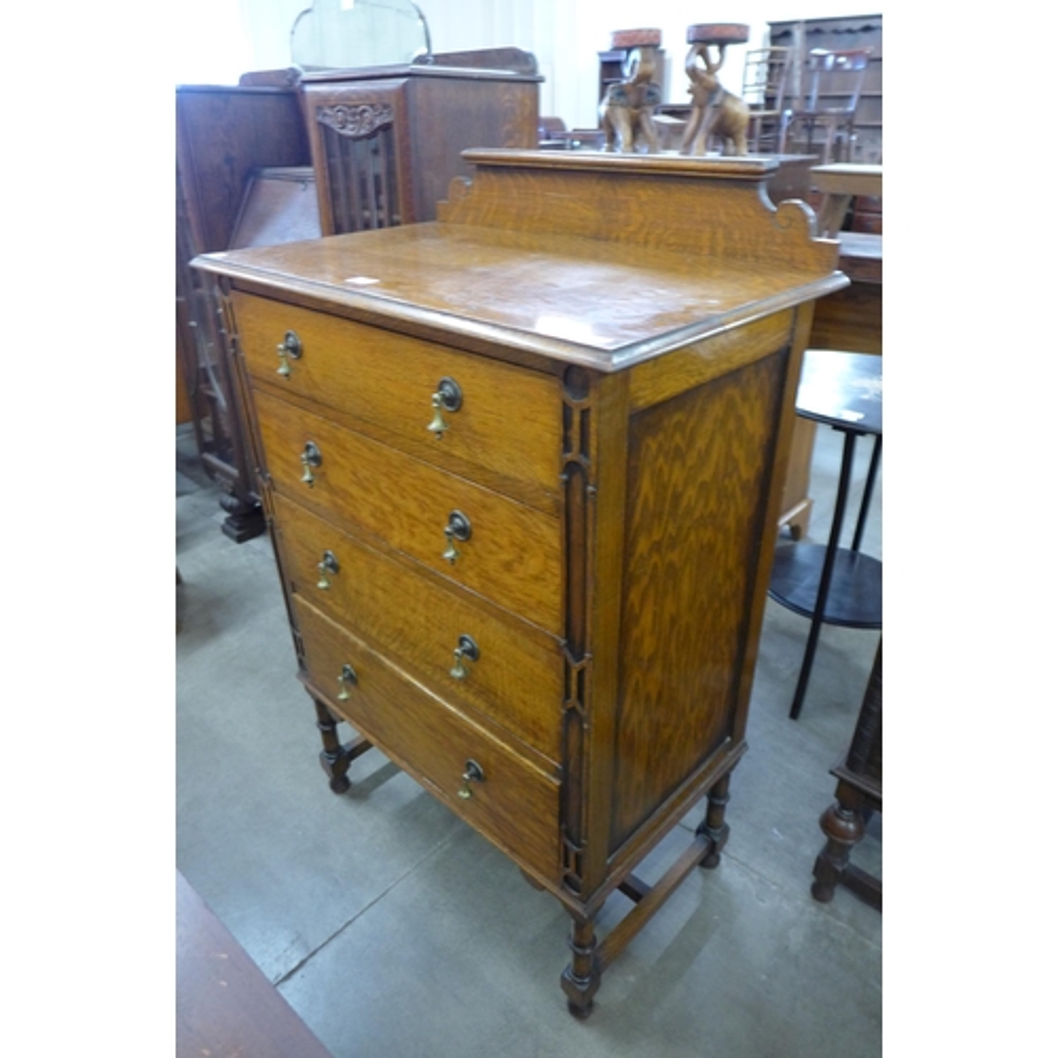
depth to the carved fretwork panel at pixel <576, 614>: 4.9 ft
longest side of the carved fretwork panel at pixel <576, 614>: 2.3 ft
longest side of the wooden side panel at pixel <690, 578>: 2.5 ft
